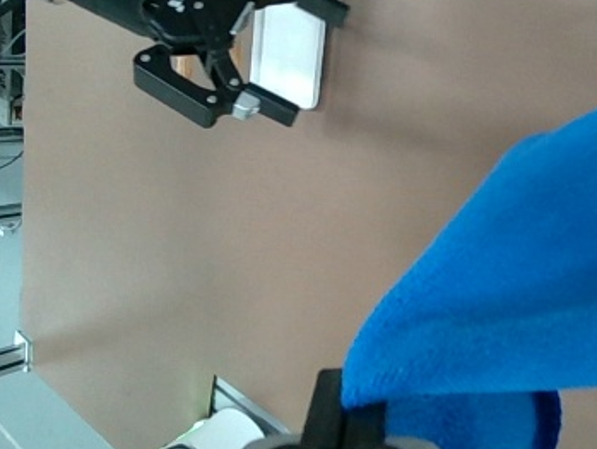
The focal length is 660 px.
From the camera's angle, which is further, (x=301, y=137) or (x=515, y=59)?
(x=301, y=137)

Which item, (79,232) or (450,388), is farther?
(79,232)

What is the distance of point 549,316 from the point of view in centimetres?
15.6

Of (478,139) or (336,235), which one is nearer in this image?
(478,139)

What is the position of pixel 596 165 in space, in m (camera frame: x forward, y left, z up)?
(0.180, -0.086, 0.017)

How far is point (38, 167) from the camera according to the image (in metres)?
1.262

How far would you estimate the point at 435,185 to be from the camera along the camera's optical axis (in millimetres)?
644

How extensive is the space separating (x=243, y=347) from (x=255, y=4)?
53.3 cm

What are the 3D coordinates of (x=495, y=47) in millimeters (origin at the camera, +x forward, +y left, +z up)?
(570, -177, 160)

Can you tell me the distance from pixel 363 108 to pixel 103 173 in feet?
1.816

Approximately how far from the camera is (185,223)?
0.959m

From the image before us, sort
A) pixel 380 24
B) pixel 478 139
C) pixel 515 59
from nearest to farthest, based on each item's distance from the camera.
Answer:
pixel 515 59, pixel 478 139, pixel 380 24

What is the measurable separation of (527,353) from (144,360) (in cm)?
100.3

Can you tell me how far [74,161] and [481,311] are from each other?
3.597 ft

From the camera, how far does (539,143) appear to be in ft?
0.624

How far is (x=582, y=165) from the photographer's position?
0.593 ft

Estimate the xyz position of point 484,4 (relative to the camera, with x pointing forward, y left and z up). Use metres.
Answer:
(0.571, -0.168, 0.200)

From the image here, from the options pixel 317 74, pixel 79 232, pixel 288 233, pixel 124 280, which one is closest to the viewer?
pixel 317 74

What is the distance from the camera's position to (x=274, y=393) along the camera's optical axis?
87.8 cm

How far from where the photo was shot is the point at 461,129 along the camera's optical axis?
0.612 m

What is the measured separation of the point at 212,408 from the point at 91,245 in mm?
363

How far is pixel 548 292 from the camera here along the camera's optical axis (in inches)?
6.32

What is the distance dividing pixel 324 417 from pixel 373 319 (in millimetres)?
27
